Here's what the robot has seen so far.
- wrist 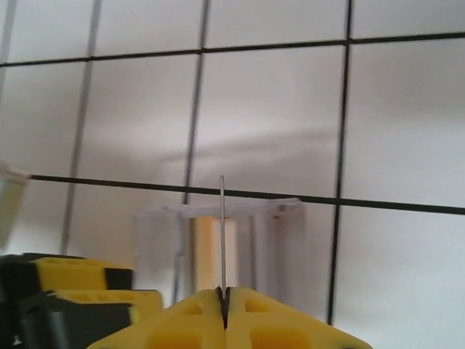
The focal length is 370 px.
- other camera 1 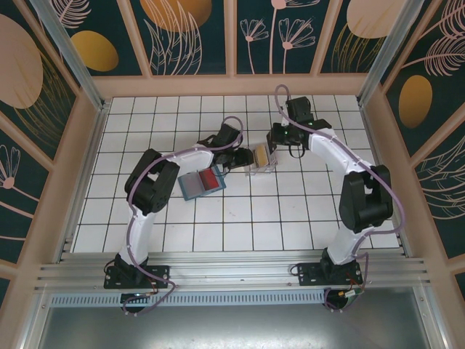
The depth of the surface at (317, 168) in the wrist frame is 0.228 meters.
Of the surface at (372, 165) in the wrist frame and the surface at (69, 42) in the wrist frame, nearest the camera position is the surface at (372, 165) in the wrist frame.
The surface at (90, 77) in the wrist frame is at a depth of 0.292 meters.
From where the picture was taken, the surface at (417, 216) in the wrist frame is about 0.208 meters away.
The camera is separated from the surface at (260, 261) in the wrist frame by 0.229 meters.
